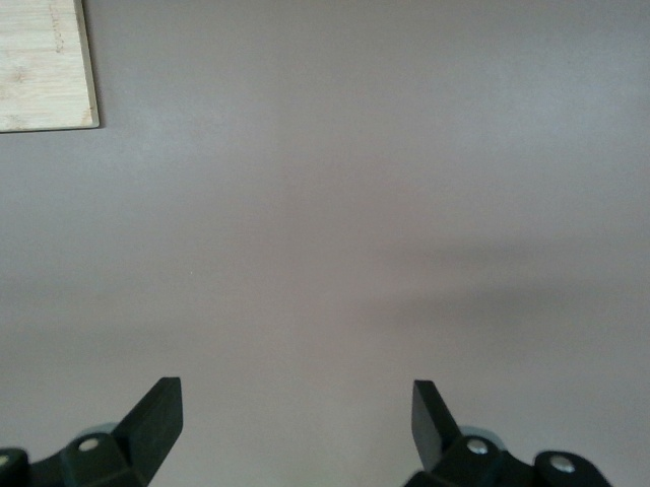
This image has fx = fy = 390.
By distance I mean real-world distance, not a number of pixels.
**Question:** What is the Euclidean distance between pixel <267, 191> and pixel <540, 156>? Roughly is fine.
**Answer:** 37 cm

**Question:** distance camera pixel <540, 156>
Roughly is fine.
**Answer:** 53 cm

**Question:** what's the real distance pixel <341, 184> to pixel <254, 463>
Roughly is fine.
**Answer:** 45 cm

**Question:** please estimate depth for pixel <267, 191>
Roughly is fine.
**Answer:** 53 cm

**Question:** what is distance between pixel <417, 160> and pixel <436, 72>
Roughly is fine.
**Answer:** 11 cm

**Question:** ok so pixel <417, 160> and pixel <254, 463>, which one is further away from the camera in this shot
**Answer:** Pixel <254, 463>

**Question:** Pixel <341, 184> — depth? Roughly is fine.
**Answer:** 53 cm

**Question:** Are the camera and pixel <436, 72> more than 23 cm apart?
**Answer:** Yes

